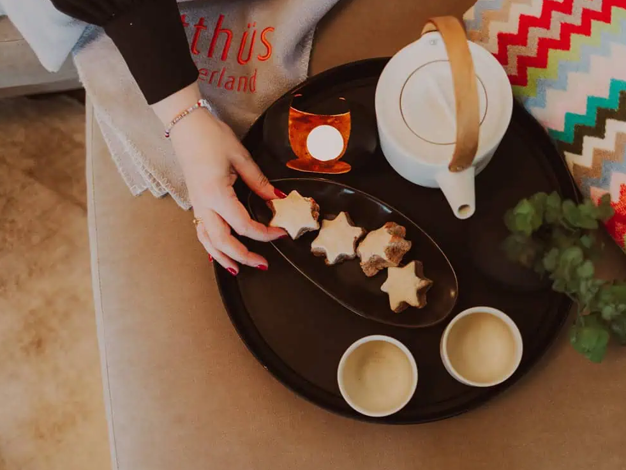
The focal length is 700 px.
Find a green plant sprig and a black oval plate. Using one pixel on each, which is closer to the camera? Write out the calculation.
Green plant sprig: at (573, 266), depth ≈ 64.2 cm
Black oval plate: at (350, 271), depth ≈ 77.4 cm
Compare the depths: 64.2 < 77.4
Answer: green plant sprig
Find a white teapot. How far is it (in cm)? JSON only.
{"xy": [443, 111], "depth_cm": 69.1}
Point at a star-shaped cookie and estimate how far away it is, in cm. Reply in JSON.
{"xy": [337, 239], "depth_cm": 75.7}
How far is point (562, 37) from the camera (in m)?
0.763
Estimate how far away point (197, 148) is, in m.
0.752
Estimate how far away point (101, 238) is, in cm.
81.7
